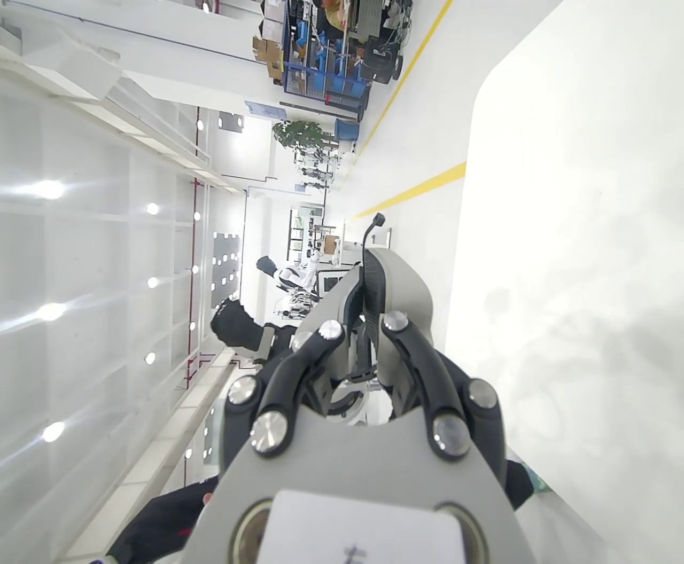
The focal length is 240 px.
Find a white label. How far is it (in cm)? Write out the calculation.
Location: (307, 529)
Opposite edges: (266, 527), (459, 527)
Size in pixels = 459 - 266 = 193 px
Physical size: about 3.6 cm
Distance = focal length * physical size / size in pixels = 240 * 3.6 / 193 = 4.5 cm
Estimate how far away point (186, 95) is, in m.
4.320
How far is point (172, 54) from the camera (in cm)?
394.4
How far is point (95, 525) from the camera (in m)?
3.720
